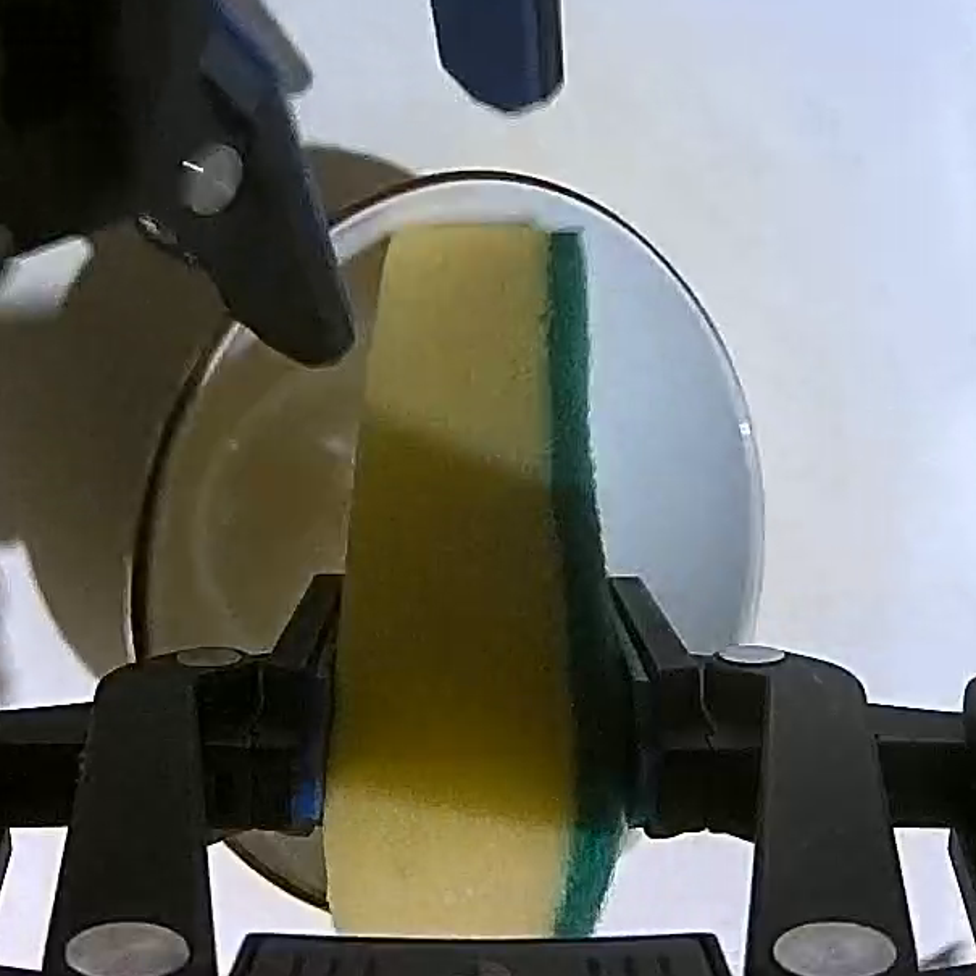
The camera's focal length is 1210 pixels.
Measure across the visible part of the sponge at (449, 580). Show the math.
Actual size ~ 2.7 cm
Endpoints: (346, 572), (605, 592)
Size in the image = sqrt((605 - 346)**2 + (592 - 572)**2) = 260 px
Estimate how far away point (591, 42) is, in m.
0.291
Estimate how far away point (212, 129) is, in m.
0.134
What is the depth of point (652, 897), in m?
0.274
